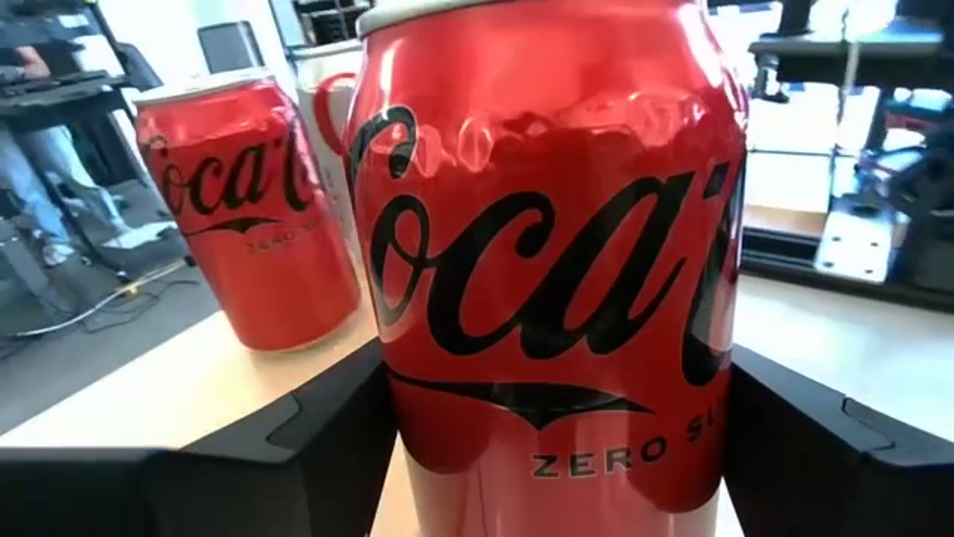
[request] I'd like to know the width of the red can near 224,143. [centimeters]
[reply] 5.8 centimeters
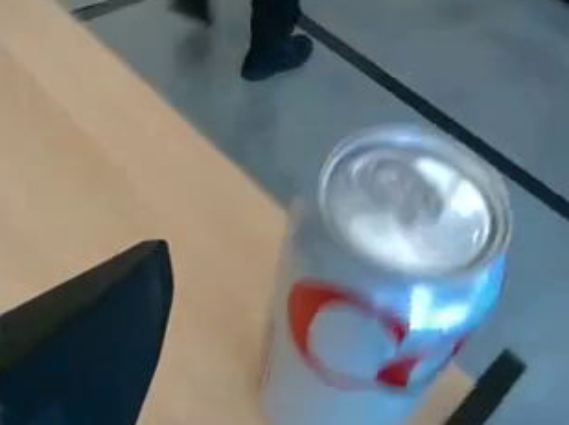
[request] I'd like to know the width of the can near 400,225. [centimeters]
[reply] 5.7 centimeters
